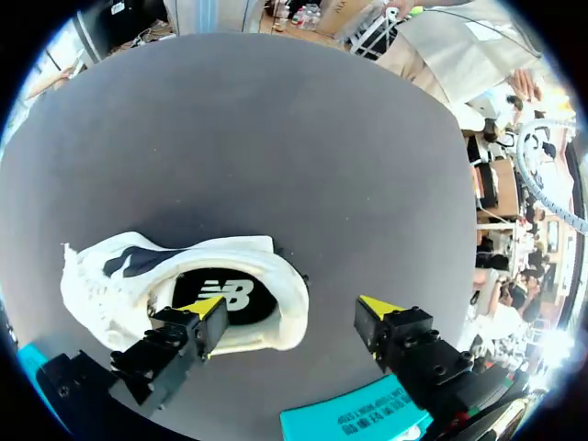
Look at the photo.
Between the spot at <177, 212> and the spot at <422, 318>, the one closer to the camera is the spot at <422, 318>.
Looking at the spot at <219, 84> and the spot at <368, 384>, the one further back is the spot at <368, 384>.
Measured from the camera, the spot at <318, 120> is 23.1 centimetres away.
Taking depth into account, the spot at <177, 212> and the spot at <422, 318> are 22.2 centimetres apart.
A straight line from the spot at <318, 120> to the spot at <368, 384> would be 45.7 centimetres long.
